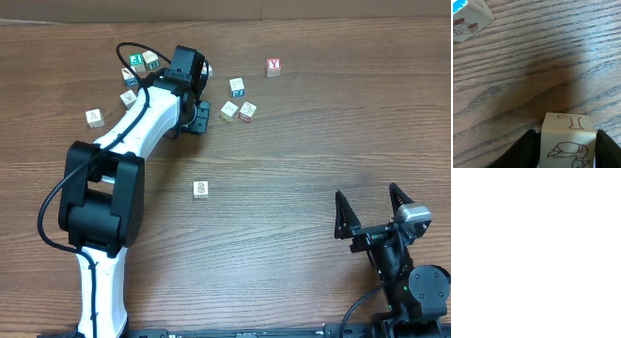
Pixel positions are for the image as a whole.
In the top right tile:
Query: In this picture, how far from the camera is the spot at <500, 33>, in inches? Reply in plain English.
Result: Looking through the camera, the spot at <500, 33> is about 4 in away.
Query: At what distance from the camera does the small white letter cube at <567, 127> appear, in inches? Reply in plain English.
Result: The estimated depth of the small white letter cube at <567, 127> from the camera is 3 in.
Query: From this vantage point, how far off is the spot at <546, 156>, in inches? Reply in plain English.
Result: The distance between the lens and the spot at <546, 156> is 3 in.
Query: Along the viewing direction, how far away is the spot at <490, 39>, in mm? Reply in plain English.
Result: The spot at <490, 39> has a depth from the camera of 112 mm.
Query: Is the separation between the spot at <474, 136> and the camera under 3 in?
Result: nope
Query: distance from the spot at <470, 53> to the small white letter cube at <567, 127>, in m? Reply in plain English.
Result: The straight-line distance between the spot at <470, 53> and the small white letter cube at <567, 127> is 0.08 m.
